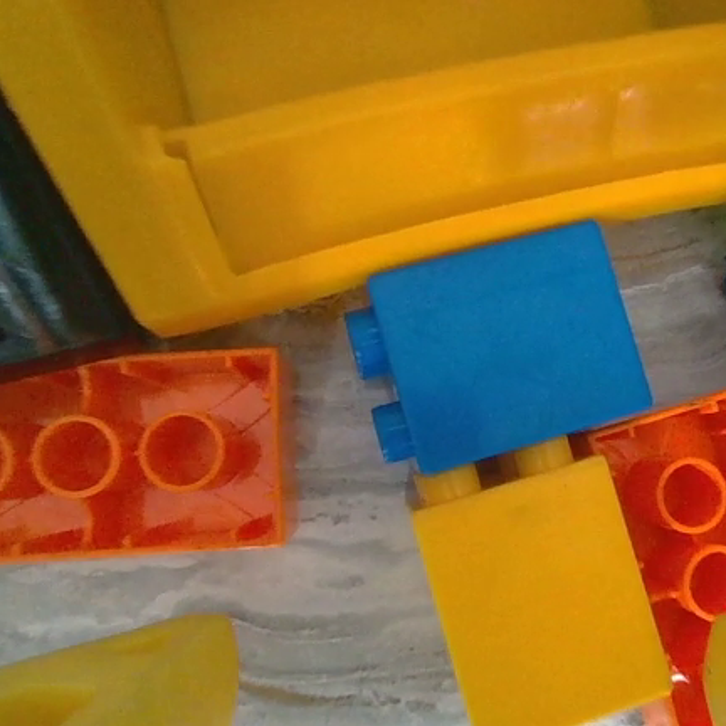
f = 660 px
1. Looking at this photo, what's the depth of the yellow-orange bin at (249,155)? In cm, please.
Approximately 8.4 centimeters.
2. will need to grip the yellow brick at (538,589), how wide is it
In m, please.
Approximately 0.031 meters.
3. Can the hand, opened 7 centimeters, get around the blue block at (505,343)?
yes
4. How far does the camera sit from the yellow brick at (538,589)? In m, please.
It's roughly 0.100 meters from the lens.
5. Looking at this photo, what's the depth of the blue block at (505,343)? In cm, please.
I'd estimate 10.2 centimeters.
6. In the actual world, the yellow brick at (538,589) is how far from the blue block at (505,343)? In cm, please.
Somewhere around 3.8 centimeters.
